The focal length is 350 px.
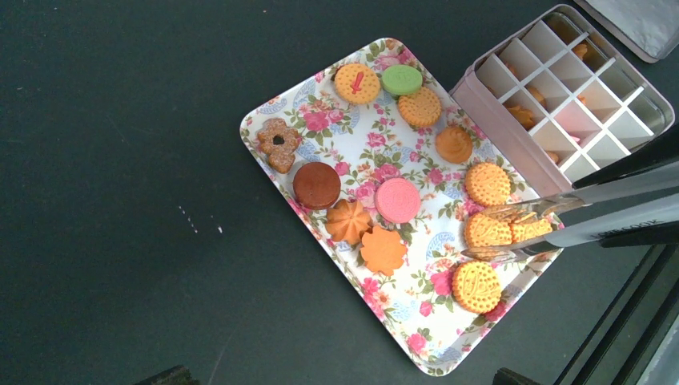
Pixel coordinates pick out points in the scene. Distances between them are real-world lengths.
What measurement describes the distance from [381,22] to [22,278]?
0.430 m

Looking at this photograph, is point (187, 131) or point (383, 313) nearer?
point (383, 313)

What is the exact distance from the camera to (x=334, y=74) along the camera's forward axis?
0.369 metres

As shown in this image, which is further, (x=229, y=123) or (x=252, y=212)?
(x=229, y=123)

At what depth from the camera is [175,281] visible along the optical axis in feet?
0.962

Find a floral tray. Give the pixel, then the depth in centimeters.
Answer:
[368,144], 35.9 centimeters

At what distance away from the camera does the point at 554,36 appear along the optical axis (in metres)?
0.388

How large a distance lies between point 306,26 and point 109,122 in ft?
0.745

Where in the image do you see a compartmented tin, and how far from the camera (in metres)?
(500,140), 0.363 metres

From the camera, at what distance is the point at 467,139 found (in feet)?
1.224

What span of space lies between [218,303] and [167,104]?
197mm

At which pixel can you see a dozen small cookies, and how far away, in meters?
[398,200], 0.340 meters

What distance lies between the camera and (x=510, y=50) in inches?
15.26

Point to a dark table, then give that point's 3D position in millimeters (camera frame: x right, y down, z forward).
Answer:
(120,200), at (-195, 5, 305)

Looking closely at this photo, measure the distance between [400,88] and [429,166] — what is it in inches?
3.46

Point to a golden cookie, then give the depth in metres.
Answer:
[487,231], 0.343 metres

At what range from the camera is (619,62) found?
0.392 m

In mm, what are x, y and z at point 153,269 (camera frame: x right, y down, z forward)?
(-160, 63, 293)

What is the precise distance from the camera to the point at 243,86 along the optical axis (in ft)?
1.176

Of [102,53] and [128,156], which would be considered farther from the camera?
[102,53]

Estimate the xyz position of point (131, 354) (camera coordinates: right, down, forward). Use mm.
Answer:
(-166, 126, 272)

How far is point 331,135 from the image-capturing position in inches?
14.00
